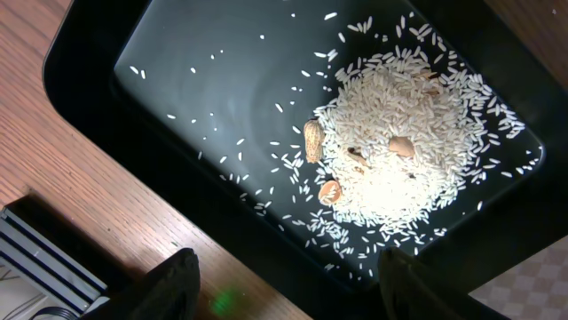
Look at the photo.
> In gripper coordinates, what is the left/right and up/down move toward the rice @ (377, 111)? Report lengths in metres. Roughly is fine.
0.06 m to the right, 0.02 m up
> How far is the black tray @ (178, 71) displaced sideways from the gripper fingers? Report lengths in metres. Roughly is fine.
0.07 m to the left
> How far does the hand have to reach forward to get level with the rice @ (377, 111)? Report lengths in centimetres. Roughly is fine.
10 cm
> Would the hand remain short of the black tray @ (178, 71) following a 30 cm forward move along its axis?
No
